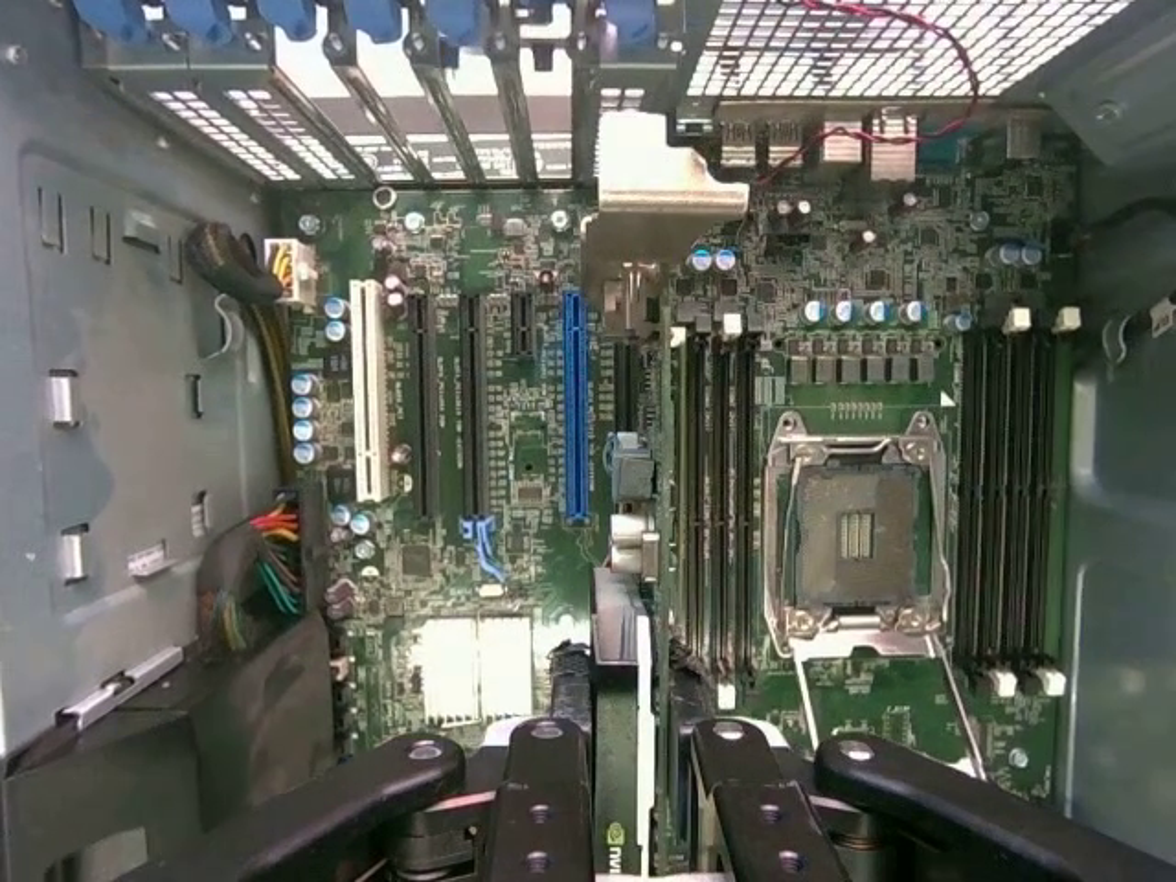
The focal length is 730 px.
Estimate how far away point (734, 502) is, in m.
0.298
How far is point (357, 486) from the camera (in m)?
0.282
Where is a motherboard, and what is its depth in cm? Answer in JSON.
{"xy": [842, 399], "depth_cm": 29.6}
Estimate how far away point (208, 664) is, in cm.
21.6
